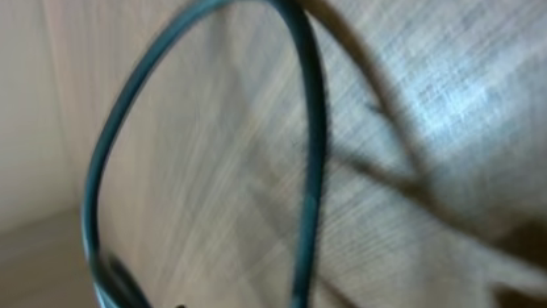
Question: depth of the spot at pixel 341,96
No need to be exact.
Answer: about 11 cm

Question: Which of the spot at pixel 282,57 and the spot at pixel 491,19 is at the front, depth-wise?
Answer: the spot at pixel 491,19

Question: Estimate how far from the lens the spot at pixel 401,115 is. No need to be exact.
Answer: about 10 cm

